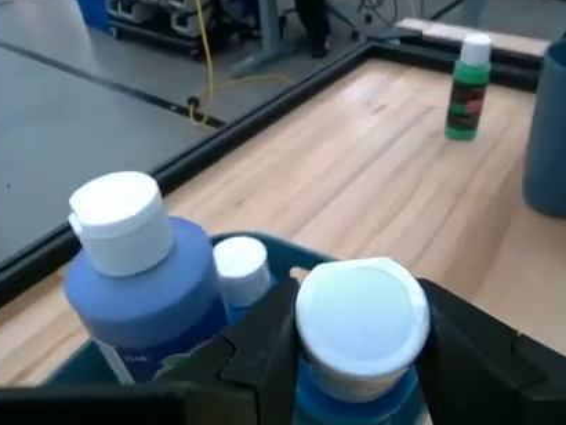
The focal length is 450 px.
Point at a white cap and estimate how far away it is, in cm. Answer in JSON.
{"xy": [362, 318], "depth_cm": 8.6}
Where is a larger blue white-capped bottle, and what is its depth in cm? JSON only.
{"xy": [140, 269], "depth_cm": 14.0}
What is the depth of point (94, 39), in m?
3.211
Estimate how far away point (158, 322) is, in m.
0.141
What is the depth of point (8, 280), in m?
0.317
